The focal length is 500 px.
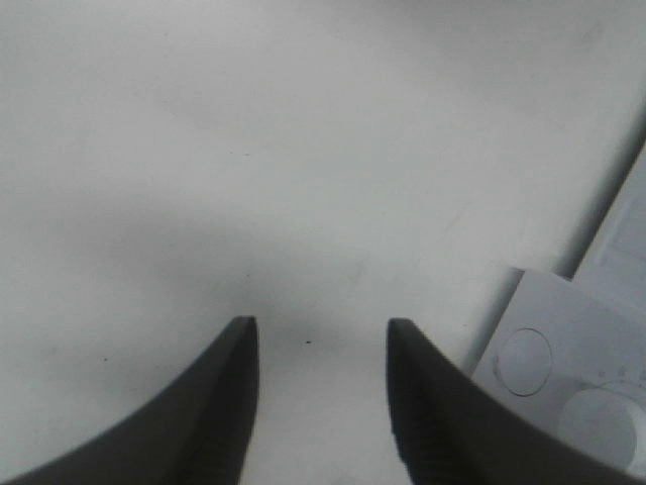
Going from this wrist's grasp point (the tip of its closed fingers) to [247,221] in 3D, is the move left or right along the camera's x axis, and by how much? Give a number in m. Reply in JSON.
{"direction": "left", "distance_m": 0.038}

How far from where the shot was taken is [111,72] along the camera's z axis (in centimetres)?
22.0

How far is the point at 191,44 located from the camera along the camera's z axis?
0.743 ft

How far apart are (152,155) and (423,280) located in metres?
0.165

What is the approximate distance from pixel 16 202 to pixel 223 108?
0.099 meters

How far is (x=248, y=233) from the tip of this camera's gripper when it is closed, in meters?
0.145

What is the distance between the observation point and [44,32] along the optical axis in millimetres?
209

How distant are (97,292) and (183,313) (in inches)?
1.64

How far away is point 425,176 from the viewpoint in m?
0.278

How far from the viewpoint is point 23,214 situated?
0.225 metres

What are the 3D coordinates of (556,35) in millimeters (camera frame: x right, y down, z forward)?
(128, -103, 279)

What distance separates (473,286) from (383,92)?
0.131 metres

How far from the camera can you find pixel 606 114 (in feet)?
0.991

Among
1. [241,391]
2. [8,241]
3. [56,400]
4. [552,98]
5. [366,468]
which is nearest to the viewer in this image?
[241,391]

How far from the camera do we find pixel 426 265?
29.4cm

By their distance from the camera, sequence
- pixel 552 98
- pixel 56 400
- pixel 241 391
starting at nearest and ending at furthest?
pixel 241 391 → pixel 56 400 → pixel 552 98

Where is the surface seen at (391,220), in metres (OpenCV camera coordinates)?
(0.038, -0.001, 0.279)

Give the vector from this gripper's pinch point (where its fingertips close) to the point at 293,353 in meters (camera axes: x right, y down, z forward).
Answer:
(-0.017, 0.042, 0.163)

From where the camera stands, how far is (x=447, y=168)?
281mm

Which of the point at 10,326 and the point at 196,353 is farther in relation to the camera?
the point at 196,353

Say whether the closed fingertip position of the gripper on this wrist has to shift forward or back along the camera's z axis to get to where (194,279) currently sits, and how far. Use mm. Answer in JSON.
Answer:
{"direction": "forward", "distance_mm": 135}

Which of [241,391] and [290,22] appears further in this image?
[290,22]

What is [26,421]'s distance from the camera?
24.9cm

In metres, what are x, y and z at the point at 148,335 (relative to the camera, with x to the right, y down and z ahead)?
(-0.088, 0.057, 0.256)

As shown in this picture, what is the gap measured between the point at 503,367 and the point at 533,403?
0.094 feet

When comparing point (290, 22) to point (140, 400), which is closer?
point (290, 22)

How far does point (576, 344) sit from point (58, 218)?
0.253 meters
